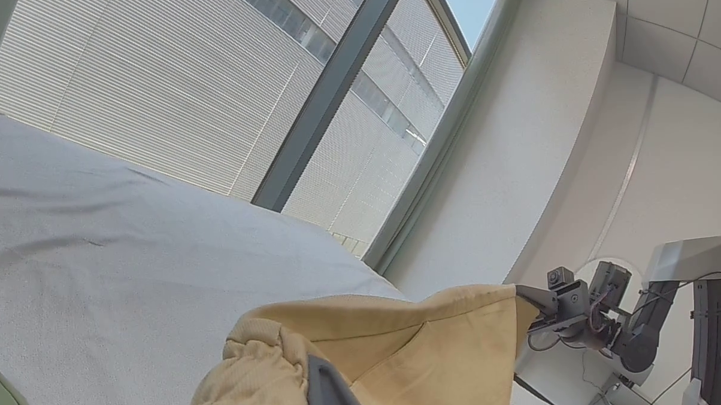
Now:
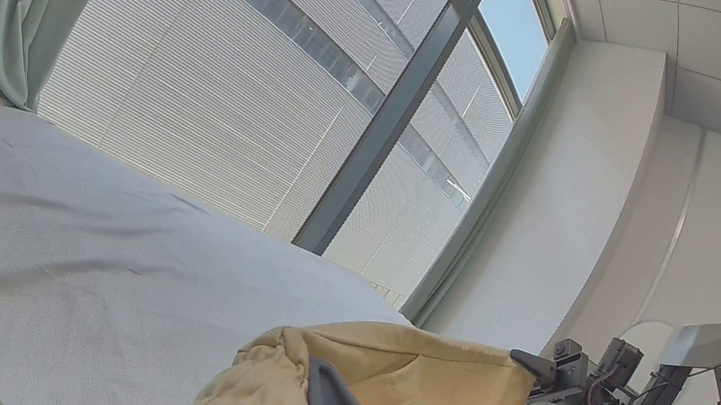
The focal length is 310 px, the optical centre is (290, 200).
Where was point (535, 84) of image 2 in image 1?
[484, 32]
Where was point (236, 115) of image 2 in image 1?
[186, 79]
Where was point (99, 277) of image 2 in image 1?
[64, 251]
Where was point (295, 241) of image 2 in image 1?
[255, 200]
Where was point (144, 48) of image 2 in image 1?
[86, 22]
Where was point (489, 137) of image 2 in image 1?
[442, 84]
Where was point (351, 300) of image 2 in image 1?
[311, 250]
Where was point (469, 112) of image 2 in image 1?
[425, 62]
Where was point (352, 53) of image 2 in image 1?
[304, 7]
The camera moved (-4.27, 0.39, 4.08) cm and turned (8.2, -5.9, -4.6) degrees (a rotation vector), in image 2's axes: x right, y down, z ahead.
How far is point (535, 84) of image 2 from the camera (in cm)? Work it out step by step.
Same point in image 1: (484, 32)
Lens distortion: too large to triangulate
Depth ≈ 178.5 cm
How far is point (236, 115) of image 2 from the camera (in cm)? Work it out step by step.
Same point in image 1: (186, 79)
Lens distortion: too large to triangulate
Depth ≈ 116.0 cm
